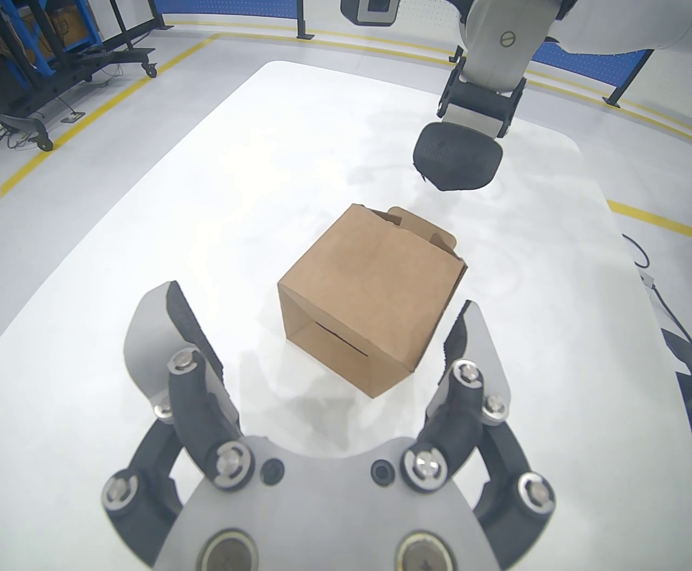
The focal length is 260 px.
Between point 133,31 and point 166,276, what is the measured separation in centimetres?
346.0

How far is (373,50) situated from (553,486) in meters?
3.113

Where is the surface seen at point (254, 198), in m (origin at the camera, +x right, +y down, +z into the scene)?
(-0.084, -0.101, 0.283)

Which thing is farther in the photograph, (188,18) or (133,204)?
(188,18)

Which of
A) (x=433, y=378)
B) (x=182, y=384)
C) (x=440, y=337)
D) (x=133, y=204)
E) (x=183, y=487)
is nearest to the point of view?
(x=182, y=384)

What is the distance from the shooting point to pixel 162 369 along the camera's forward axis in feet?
0.256

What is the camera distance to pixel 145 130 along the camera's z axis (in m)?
1.405

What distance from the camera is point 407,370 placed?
0.401 ft

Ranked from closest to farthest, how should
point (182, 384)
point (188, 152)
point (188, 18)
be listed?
point (182, 384)
point (188, 152)
point (188, 18)

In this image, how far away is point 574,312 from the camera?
0.246 meters

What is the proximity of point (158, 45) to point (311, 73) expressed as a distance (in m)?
2.882

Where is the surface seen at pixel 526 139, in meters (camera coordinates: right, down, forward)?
(0.331, -0.254, 0.414)

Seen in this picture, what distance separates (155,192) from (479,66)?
313mm

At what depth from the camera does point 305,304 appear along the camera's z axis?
0.460 ft

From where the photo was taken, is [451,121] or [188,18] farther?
[188,18]

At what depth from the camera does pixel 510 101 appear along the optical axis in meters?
0.164

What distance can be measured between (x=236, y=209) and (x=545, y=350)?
0.326 meters

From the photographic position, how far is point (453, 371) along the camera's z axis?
82 millimetres

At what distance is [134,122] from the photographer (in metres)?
1.445

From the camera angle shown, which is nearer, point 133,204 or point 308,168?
point 133,204

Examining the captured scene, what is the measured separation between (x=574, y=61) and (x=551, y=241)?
10.090 feet

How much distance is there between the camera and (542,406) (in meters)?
0.195

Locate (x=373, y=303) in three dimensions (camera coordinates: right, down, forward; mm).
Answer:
(23, 7, 137)
